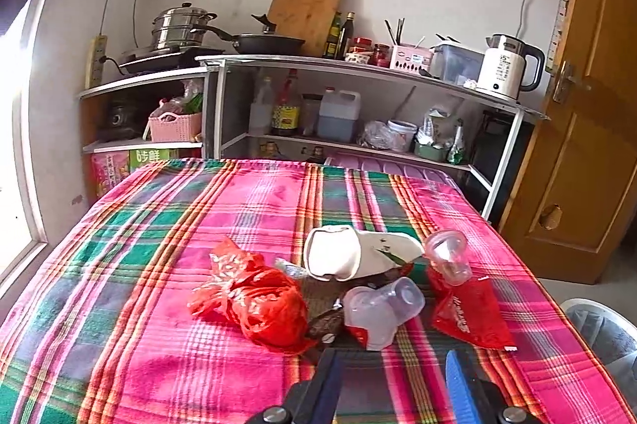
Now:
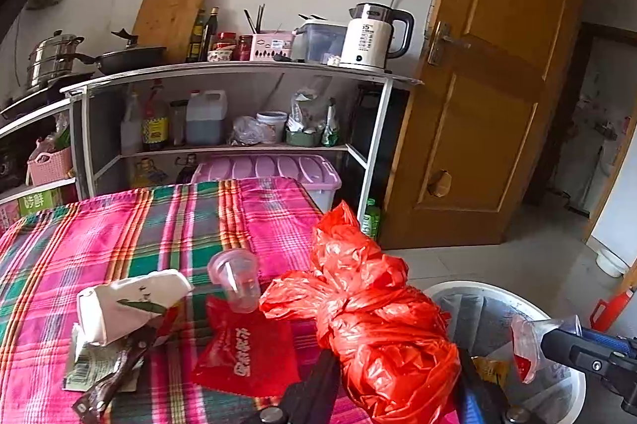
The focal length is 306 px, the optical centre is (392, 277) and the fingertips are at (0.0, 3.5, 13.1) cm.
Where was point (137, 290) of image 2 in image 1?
[378, 240]
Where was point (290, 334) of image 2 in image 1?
[496, 308]
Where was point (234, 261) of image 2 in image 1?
[451, 241]
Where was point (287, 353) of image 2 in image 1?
[499, 321]
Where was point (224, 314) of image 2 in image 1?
[443, 281]
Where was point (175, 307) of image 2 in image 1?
[410, 264]
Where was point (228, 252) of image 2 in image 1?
[441, 233]
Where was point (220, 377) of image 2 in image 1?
[454, 328]
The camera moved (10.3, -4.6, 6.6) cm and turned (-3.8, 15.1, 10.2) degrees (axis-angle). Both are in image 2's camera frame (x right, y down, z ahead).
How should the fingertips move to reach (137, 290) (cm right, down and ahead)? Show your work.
In image 1: (378, 240)
Lens distortion: too large to triangulate
Depth ≈ 16.0 cm
Right of the camera ≈ -18.1 cm
Down from the camera ≈ 0.9 cm
From the fingertips = (right, down, depth) − fingertips = (-18.1, 0.9, 16.0) − (0.0, 3.5, 13.1) = (-18.1, -2.6, 2.9) cm
Between the fingers? no
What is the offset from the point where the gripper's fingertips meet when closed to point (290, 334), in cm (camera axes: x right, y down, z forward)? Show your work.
In image 1: (496, 308)
Lens distortion: too large to triangulate
Depth ≈ 22.0 cm
Right of the camera ≈ -7.8 cm
Down from the camera ≈ 4.4 cm
From the fingertips = (right, down, depth) − fingertips = (-7.8, 4.4, 22.0) − (0.0, 3.5, 13.1) = (-7.8, 0.9, 8.9) cm
Between the fingers? no
